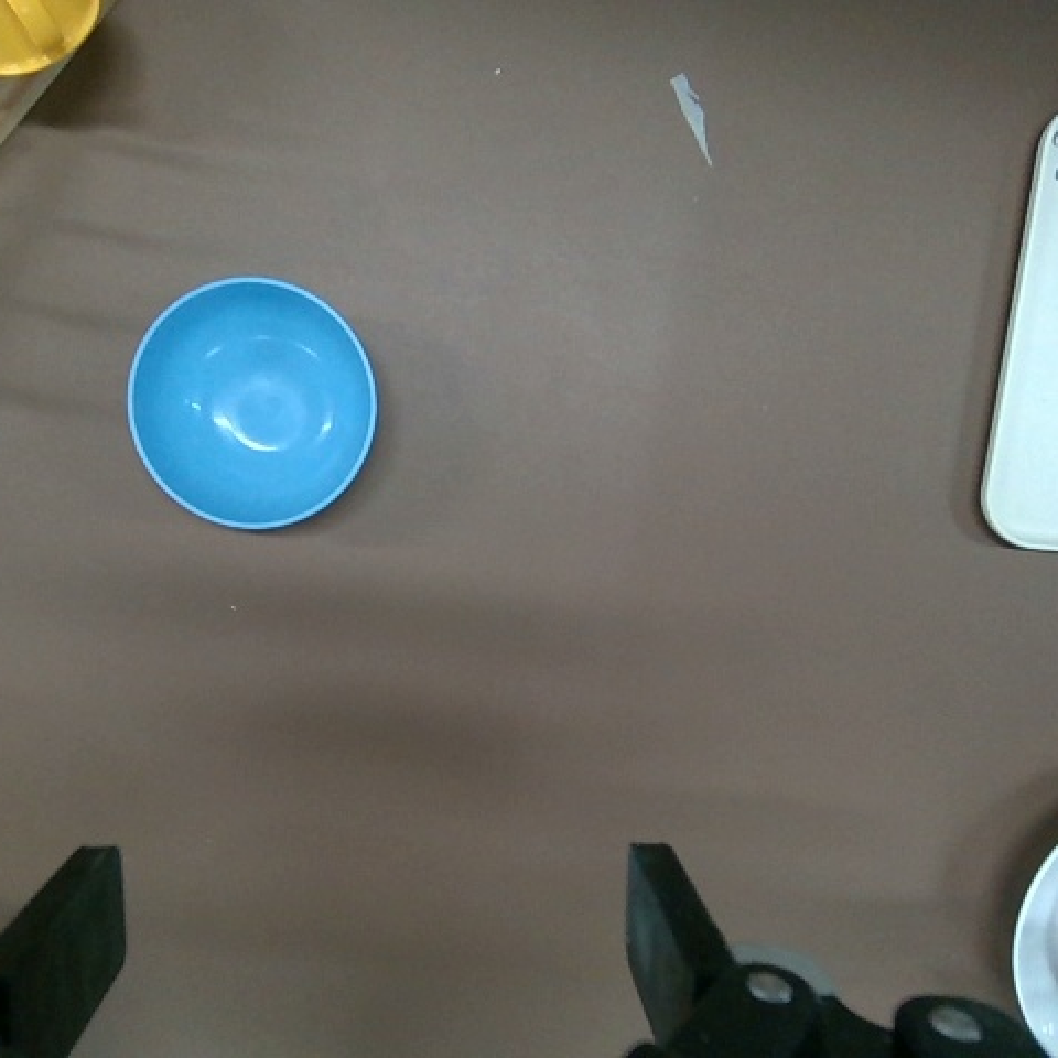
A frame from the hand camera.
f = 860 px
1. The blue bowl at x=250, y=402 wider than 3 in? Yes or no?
yes
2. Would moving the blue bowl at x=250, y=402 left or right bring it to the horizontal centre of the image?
right
